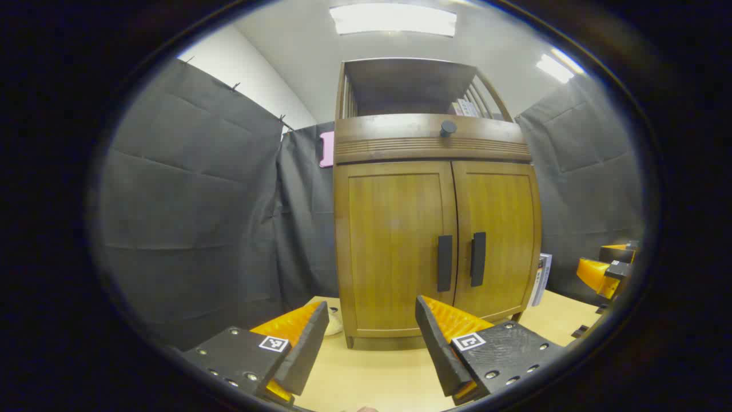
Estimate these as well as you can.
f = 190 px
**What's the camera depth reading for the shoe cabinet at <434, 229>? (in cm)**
Approx. 27.3 centimetres.

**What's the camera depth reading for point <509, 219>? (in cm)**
Approx. 26.7 centimetres.

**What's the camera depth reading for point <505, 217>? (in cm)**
Approx. 26.7 centimetres.

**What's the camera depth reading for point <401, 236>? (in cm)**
Approx. 27.4 centimetres.

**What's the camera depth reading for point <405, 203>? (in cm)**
Approx. 27.6 centimetres.

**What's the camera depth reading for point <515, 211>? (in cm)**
Approx. 26.7 centimetres.

